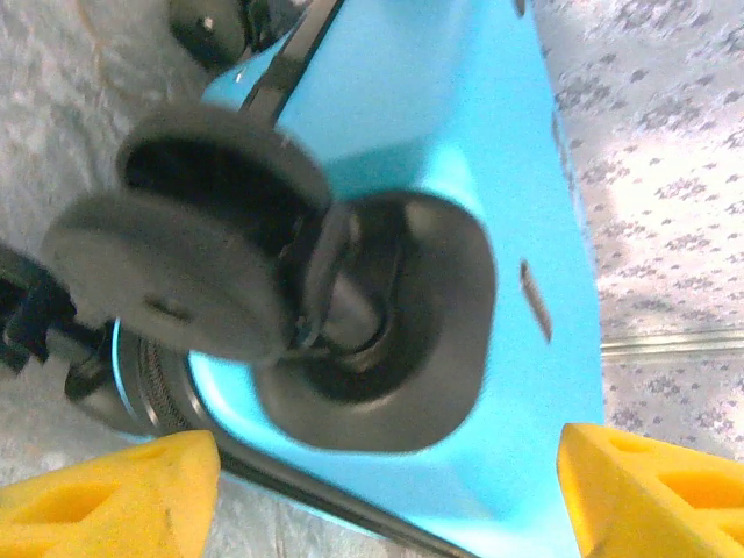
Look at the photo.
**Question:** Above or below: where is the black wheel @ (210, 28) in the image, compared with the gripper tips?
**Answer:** In the image, the black wheel @ (210, 28) is above the gripper tips.

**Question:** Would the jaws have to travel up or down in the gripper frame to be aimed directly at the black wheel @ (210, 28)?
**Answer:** The gripper should go up.

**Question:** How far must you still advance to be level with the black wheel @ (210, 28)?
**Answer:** Around 29.8 cm to go.

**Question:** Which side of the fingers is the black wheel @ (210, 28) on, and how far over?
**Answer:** That's 12.4 cm to the left.

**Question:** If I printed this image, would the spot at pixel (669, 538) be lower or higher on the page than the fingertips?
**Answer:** In the image, the spot at pixel (669, 538) appears lower than the fingertips.

